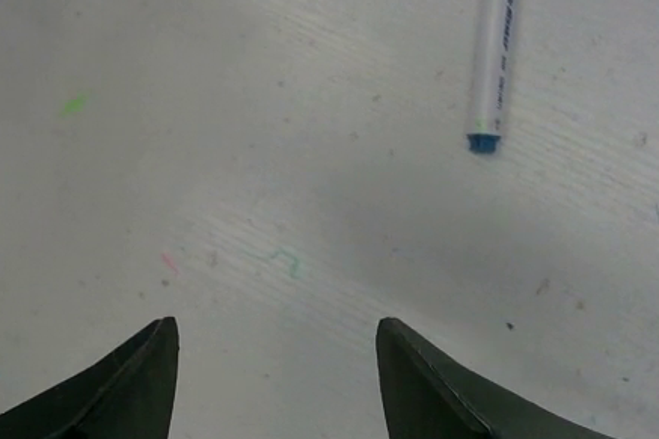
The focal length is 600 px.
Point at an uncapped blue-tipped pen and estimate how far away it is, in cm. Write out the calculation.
Location: (496, 12)
Opposite edges: (480, 3), (519, 7)
Size in the image = √((519 - 480)² + (7 - 3)²) = 39 px
True size ≈ 1.5 cm
Depth = focal length · true size / size in the image = 600 · 1.5 / 39 = 23.1 cm
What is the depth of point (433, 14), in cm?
24.0
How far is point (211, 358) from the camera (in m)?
0.284
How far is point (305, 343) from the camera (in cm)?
26.7
